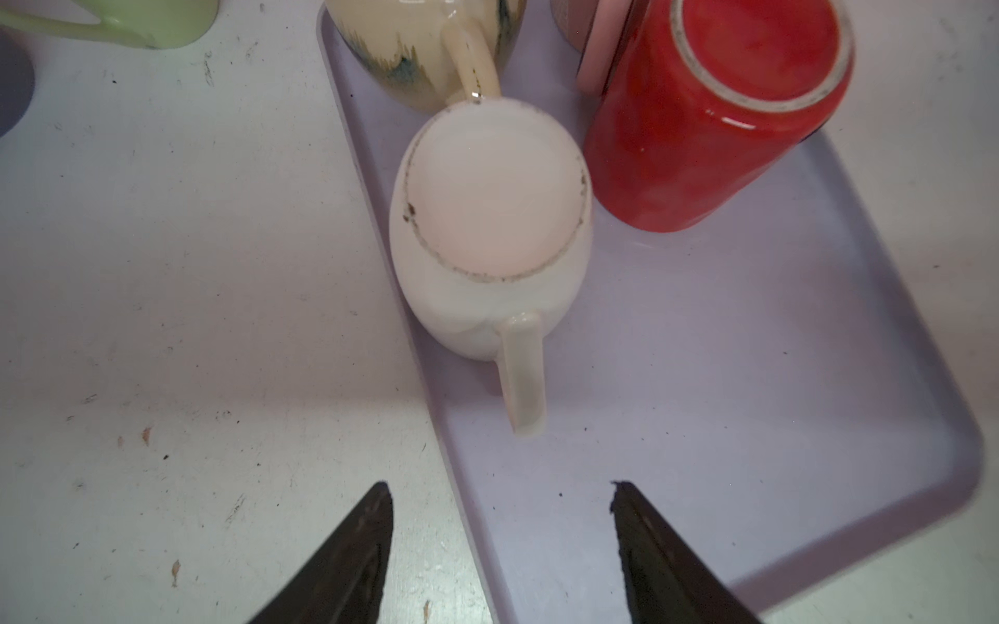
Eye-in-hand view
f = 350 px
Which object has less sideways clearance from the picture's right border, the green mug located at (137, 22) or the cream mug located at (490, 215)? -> the cream mug
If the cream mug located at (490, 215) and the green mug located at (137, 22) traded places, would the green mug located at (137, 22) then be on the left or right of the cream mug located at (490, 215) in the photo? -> right
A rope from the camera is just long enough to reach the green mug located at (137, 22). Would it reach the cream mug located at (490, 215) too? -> yes
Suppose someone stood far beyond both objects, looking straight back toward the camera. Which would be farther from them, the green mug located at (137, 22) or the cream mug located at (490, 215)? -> the cream mug
